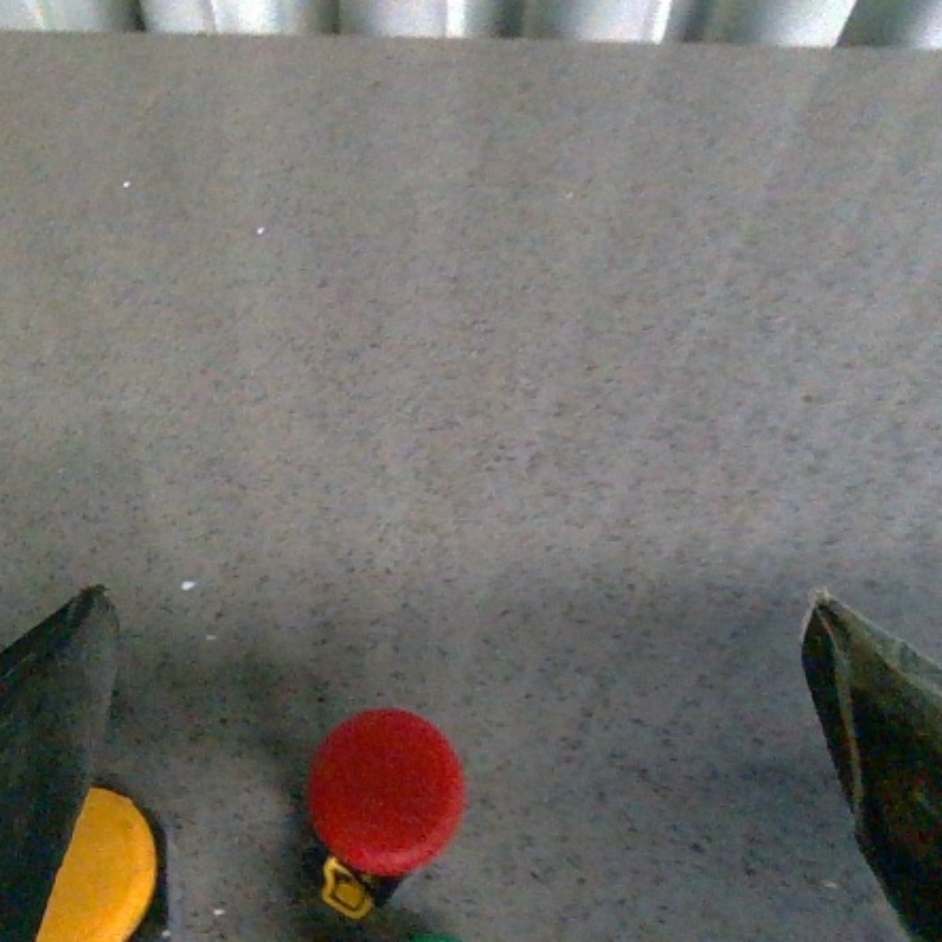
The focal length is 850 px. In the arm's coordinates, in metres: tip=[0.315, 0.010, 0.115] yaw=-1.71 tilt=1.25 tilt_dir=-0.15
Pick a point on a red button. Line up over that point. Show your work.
Red button: pixel (386, 787)
Where the gripper would land: (385, 883)
Gap right in the picture ≈ -0.001 m
Gap up in the picture ≈ 0.020 m
Picture right, in the arm's axes = (cos(yaw), sin(yaw)) = (cos(-1.71), sin(-1.71)) = (-0.139, -0.990)
Picture up, in the arm's axes = (-sin(yaw), cos(yaw)) = (0.990, -0.139)
Move = gap right × picture right + gap up × picture up = -0.001 × (-0.139, -0.990) + 0.020 × (0.990, -0.139) = (0.020, -0.002) m
Target = tip + move = (0.315, 0.010) + (0.020, -0.002) = (0.335, 0.008) m
Distance to move = √(0.020² + (-0.002)²) = 0.02010 m
Lined up before the move (within 0.02 m)? 0.02010 ≥ 0.02, so no
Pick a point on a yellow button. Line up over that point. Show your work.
Yellow button: pixel (105, 868)
Where the gripper would land: (385, 883)
Gap right in the picture ≈ -0.063 m
Gap up in the picture ≈ 0.003 m
Picture right, in the arm's axes = (cos(yaw), sin(yaw)) = (cos(-1.71), sin(-1.71)) = (-0.139, -0.990)
Picture up, in the arm's axes = (-sin(yaw), cos(yaw)) = (0.990, -0.139)
Move = gap right × picture right + gap up × picture up = -0.063 × (-0.139, -0.990) + 0.003 × (0.990, -0.139) = (0.012, 0.062) m
Target = tip + move = (0.315, 0.010) + (0.012, 0.062) = (0.327, 0.072) m
Distance to move = √(0.012² + 0.062²) = 0.063 m
Lined up before the move (within 0.02 m)? 0.063 ≥ 0.02, so no
